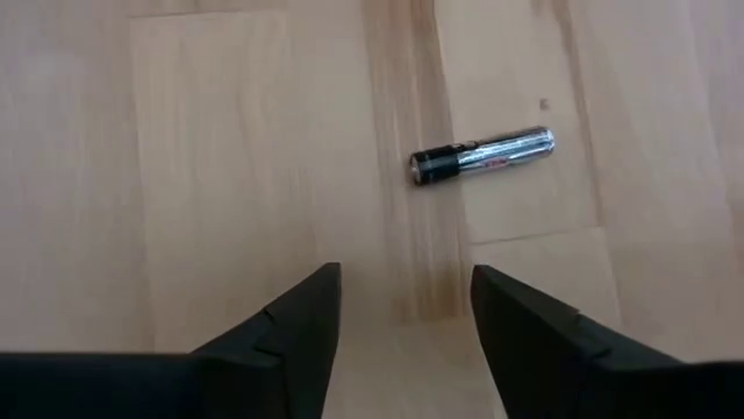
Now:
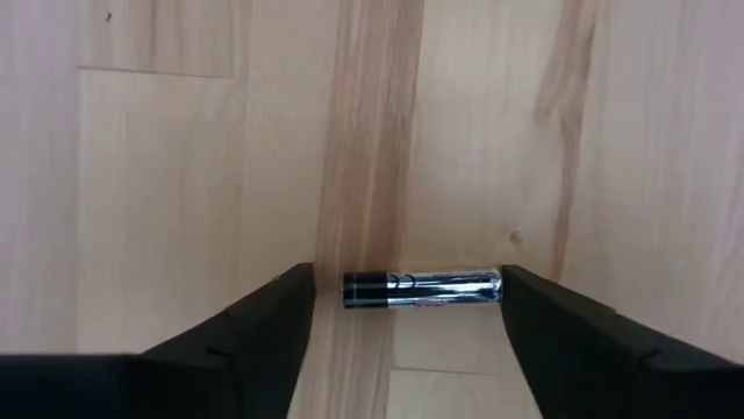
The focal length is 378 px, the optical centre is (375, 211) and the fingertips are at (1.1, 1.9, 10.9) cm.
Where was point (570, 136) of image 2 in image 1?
[562, 19]
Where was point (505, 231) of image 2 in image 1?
[534, 101]
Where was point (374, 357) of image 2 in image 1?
[452, 235]
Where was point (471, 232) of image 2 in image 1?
[508, 104]
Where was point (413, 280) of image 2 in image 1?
[476, 144]
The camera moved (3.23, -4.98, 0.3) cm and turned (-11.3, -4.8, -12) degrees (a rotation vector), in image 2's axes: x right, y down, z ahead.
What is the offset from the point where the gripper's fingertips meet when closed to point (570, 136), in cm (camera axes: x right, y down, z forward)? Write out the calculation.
Match in image 1: (562, 19)
Lens distortion: small
Without the rotation = (562, 19) rotated by (11.3, 4.8, 12) degrees = (682, -43)
Shift in y = -43 - 136 = -179 px
Pixels from centre = -43 - 211 = -254 px
Depth = (focal length * move down - pixels from centre * move ahead) / shift = (378 * (-4.98) - (-254) * 0.3) / (-179) = (-1882.44 - (-76.2)) / (-179) = -1806.24 / (-179) = 10.1 cm
Right of the camera = (x - centre x) * depth / focal length = (570 - 375) * 10.1 / 378 = 5.2 cm
Down from the camera = (y - centre y) * depth / focal length = (136 - 211) * 10.1 / 378 = -2.0 cm
From the fingertips = (right, down, depth) - fingertips = (5.2, -2.0, 10.1) - (1.1, 1.9, 10.9) = (4.1, -3.9, -0.8) cm
Between the fingers? no
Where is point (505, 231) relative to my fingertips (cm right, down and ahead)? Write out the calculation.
Match in image 1: (534, 101)
Lens distortion: small
Without the rotation = (534, 101) rotated by (11.3, 4.8, 12) degrees = (617, 52)
Shift in y = 52 - 231 = -179 px
Pixels from centre = 52 - 211 = -159 px
Depth = (focal length * move down - pixels from centre * move ahead) / shift = (378 * (-4.98) - (-159) * 0.3) / (-179) = (-1882.44 - (-47.7)) / (-179) = -1834.74 / (-179) = 10.2 cm
Right of the camera = (x - centre x) * depth / focal length = (505 - 375) * 10.2 / 378 = 3.5 cm
Down from the camera = (y - centre y) * depth / focal length = (231 - 211) * 10.2 / 378 = 0.5 cm
From the fingertips = (right, down, depth) - fingertips = (3.5, 0.5, 10.2) - (1.1, 1.9, 10.9) = (2.4, -1.4, -0.7) cm
Between the fingers? maybe
